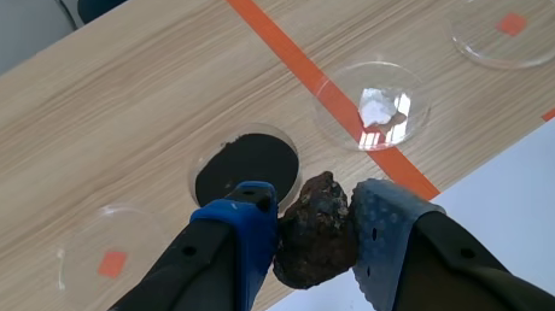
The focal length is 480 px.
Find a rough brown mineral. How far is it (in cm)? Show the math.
Position in the image: (316, 230)
Edges: (316, 176), (316, 285)
Apparent span = 285 - 176 = 109 px
Actual span ≈ 3.3 cm
Depth = focal length × actual span / apparent span = 480 × 3.3 / 109 = 14.5 cm
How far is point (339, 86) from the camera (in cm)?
39.6
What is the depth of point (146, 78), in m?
0.450
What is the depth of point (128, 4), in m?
0.513
